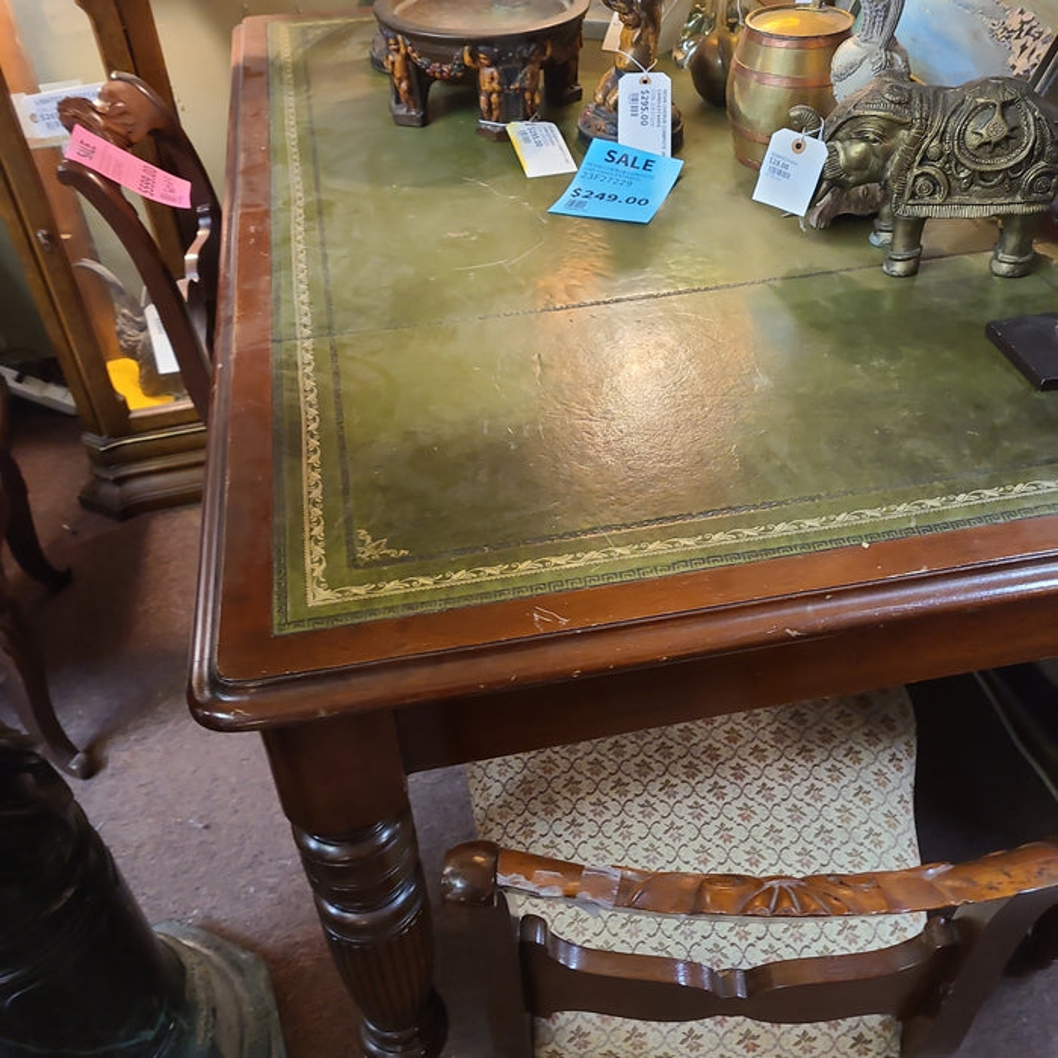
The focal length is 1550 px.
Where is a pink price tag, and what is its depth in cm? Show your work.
Position in the image: (127, 168)
Opposite edges: (70, 139), (189, 201)
Size in the image = sqrt((189 - 70)**2 + (201 - 139)**2) = 134 px
Actual size ~ 10.5 cm
Depth = focal length * actual size / size in the image = 1550 * 10.5 / 134 = 121.5 cm
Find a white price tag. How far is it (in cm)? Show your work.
Position in the image: (47, 111)
Opposite edges: (23, 129), (102, 85)
Size in the image = sqrt((102 - 23)**2 + (129 - 85)**2) = 90 px
Actual size ~ 8.2 cm
Depth = focal length * actual size / size in the image = 1550 * 8.2 / 90 = 141.2 cm
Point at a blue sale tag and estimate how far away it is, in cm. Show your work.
Position in the image: (618, 183)
Opposite edges: (547, 210), (682, 167)
Size in the image = sqrt((682 - 547)**2 + (210 - 167)**2) = 142 px
Actual size ~ 10.9 cm
Depth = focal length * actual size / size in the image = 1550 * 10.9 / 142 = 119.0 cm
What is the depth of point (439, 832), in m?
1.331
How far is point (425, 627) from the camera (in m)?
0.850
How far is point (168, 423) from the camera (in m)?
1.621
